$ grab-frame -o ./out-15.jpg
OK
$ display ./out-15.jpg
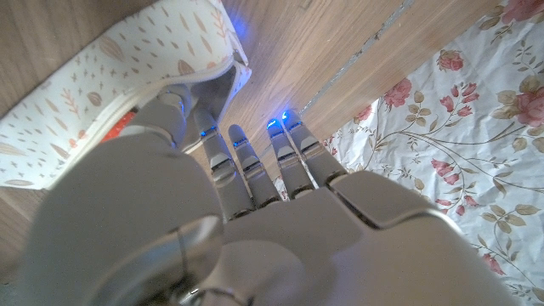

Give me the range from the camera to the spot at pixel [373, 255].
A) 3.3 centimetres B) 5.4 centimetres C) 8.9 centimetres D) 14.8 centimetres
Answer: B) 5.4 centimetres
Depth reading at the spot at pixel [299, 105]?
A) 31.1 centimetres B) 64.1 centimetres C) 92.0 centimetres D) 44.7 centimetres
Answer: A) 31.1 centimetres
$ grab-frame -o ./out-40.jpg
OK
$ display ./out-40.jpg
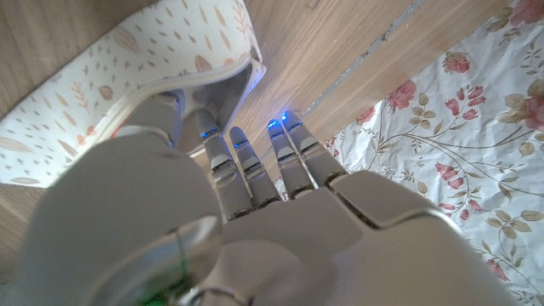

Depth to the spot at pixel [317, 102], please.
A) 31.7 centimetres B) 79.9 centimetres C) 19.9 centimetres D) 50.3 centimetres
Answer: A) 31.7 centimetres
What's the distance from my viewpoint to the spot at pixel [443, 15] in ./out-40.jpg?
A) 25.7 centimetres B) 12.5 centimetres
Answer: A) 25.7 centimetres
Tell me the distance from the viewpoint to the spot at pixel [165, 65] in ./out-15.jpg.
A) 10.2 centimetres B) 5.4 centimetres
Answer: A) 10.2 centimetres
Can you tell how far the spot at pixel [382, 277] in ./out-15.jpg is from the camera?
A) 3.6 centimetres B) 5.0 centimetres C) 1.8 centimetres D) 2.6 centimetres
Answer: B) 5.0 centimetres
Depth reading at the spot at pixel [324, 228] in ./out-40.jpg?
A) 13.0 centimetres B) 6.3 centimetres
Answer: B) 6.3 centimetres
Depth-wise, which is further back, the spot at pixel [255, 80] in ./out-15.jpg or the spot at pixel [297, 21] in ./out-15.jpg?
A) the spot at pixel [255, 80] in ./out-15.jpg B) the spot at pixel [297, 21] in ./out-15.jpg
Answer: A) the spot at pixel [255, 80] in ./out-15.jpg
